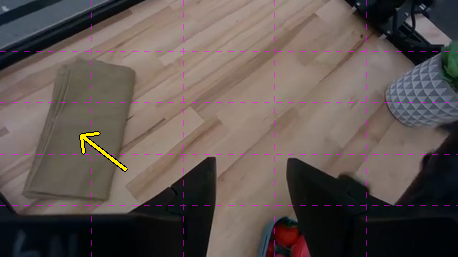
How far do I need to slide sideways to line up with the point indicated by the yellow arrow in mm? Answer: Left by 255 millimetres
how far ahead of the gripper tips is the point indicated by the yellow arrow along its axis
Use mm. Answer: 254 millimetres
